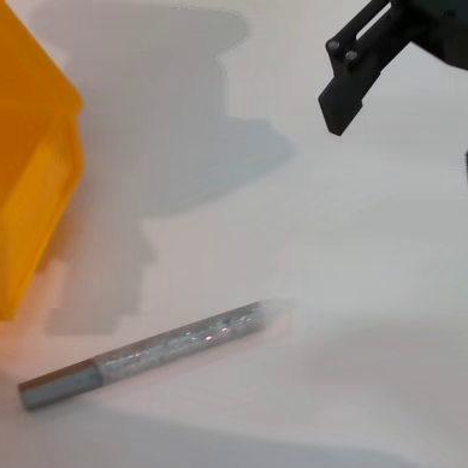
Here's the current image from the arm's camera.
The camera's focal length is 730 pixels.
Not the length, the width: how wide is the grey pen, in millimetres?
approximately 13 millimetres

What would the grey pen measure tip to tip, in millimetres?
approximately 122 millimetres

